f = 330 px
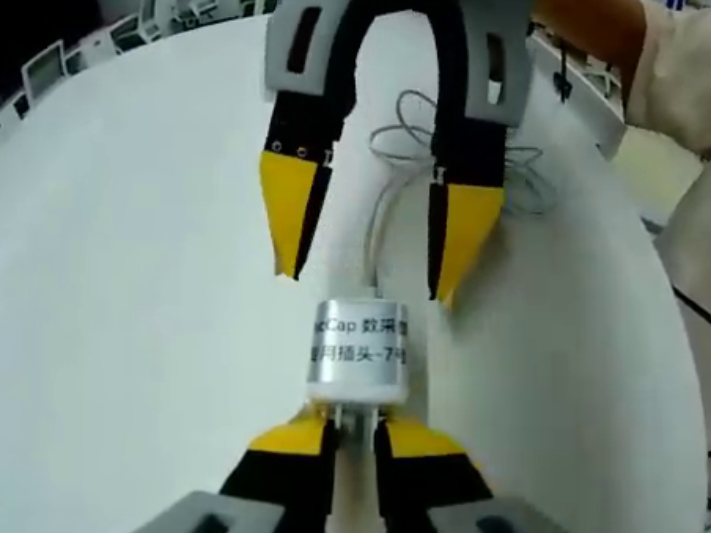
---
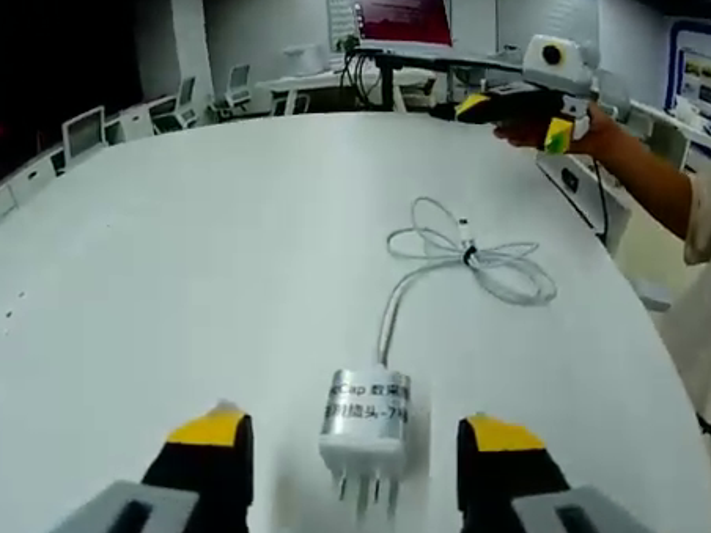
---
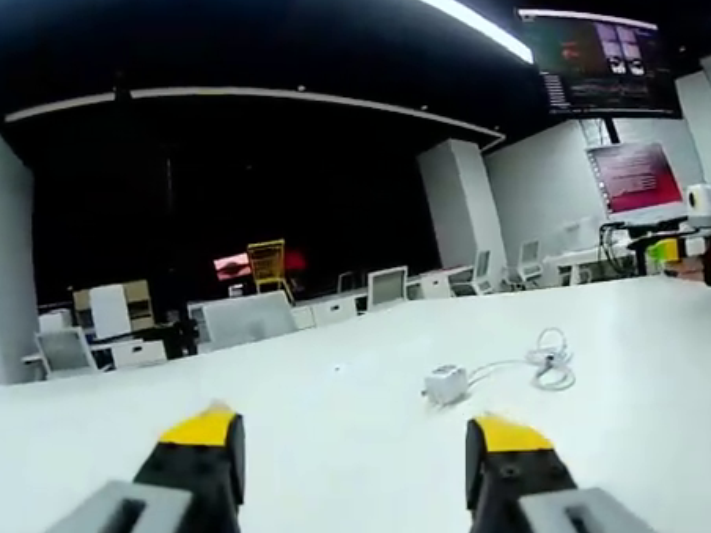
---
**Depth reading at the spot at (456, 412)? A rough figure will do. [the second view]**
15 cm

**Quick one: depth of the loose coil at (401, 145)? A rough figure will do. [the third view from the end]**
23 cm

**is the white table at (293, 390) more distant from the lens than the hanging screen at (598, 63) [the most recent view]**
no

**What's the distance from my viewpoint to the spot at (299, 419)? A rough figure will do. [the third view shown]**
38 cm

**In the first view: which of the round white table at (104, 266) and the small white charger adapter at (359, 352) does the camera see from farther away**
the round white table

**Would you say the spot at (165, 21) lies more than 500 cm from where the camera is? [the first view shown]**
no

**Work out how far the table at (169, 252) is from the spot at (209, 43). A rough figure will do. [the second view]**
486 cm

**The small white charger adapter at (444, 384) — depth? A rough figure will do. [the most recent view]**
34 cm

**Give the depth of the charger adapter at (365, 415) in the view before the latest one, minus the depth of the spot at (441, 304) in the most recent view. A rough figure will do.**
-102 cm

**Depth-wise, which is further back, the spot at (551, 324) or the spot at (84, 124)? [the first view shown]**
the spot at (84, 124)

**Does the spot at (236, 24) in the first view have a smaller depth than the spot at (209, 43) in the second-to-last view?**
yes

